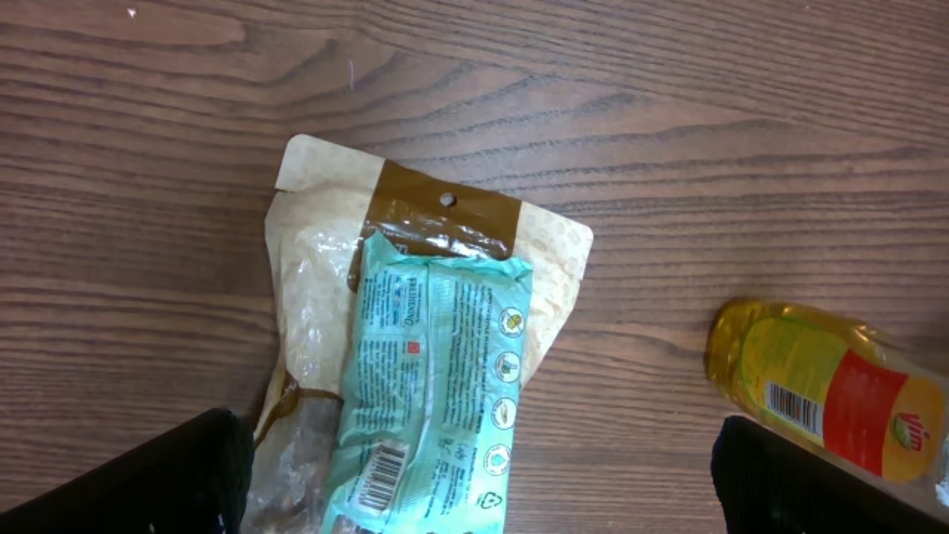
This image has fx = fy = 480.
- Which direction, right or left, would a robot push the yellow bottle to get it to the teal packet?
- left
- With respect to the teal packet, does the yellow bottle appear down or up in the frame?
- up
